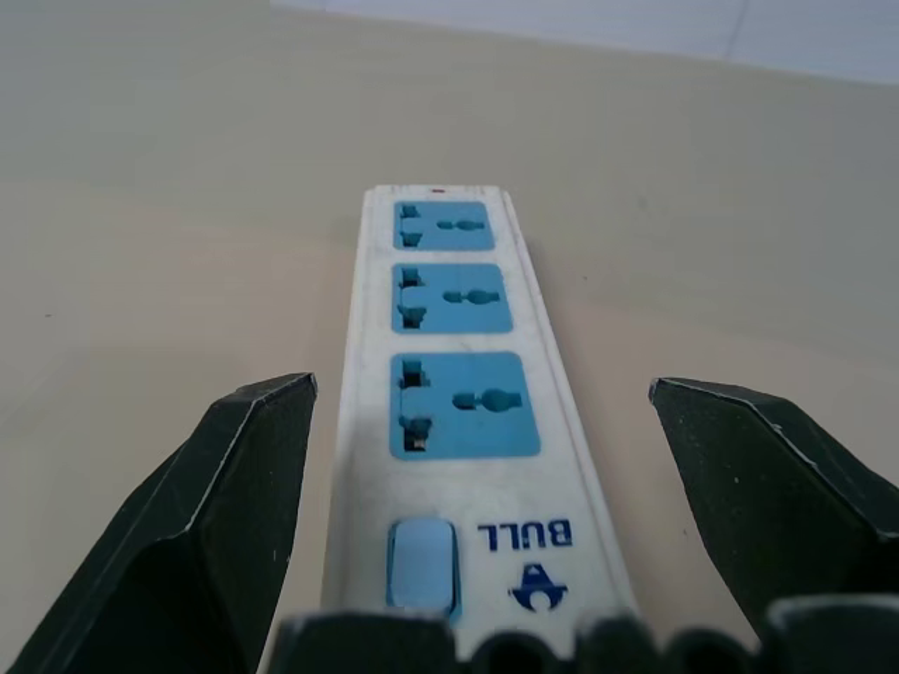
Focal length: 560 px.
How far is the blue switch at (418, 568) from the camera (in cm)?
10.1
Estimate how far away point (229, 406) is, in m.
0.07
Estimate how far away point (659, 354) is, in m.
0.18
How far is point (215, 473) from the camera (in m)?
0.06
